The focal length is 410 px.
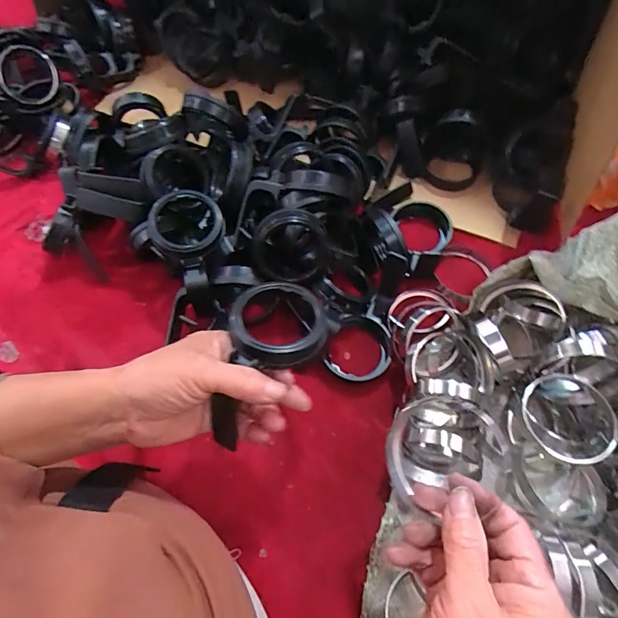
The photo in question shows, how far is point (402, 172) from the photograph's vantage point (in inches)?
20.30

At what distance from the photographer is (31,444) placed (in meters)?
0.243

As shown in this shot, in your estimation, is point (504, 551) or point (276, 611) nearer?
point (504, 551)

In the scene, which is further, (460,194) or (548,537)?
(460,194)

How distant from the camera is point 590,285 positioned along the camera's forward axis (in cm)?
36.8

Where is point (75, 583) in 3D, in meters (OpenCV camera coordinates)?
(-0.092, 0.108, 0.161)

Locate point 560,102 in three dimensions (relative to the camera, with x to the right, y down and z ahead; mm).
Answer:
(275, -226, 448)

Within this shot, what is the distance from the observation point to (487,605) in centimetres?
18.4

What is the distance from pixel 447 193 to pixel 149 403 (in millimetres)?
428

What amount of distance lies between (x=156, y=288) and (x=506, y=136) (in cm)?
44.2

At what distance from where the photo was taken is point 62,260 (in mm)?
493

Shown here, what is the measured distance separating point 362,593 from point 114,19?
85.3 centimetres

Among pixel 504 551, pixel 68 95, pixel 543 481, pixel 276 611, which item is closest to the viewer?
pixel 504 551

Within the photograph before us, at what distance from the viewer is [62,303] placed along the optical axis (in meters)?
0.483

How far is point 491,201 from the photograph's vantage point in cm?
50.5

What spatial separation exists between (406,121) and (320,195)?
0.192m

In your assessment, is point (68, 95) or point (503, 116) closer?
point (503, 116)

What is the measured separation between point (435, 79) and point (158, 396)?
460 millimetres

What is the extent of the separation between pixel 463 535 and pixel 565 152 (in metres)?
0.442

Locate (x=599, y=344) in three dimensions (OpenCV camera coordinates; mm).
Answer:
(235, 29, 330)

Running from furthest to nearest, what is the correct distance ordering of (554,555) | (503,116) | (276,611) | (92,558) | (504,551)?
(503,116)
(276,611)
(554,555)
(504,551)
(92,558)

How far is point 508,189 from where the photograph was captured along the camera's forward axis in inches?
19.42

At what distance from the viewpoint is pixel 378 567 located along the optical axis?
0.336 m
